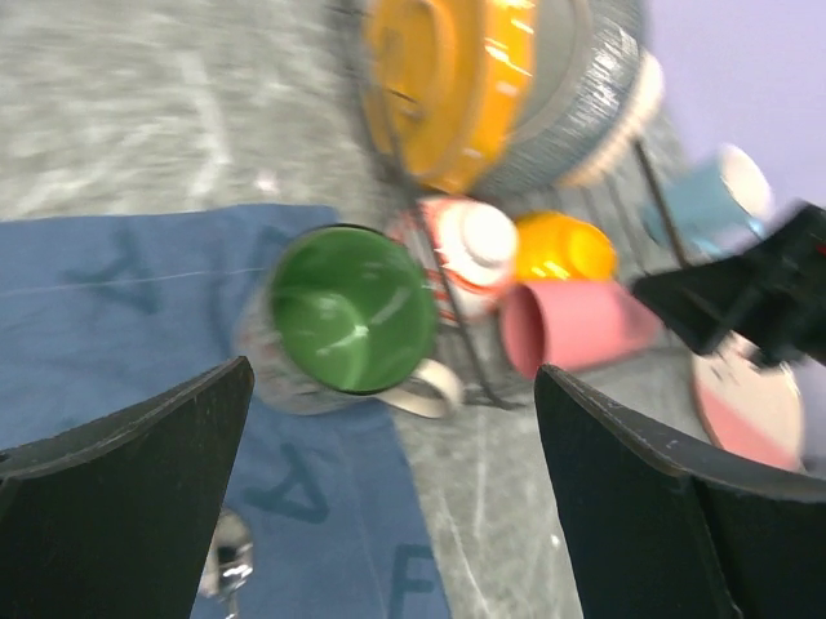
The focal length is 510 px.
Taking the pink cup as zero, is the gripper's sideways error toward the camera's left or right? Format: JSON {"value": "left"}
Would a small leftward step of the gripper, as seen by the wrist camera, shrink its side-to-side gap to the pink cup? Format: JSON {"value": "no"}
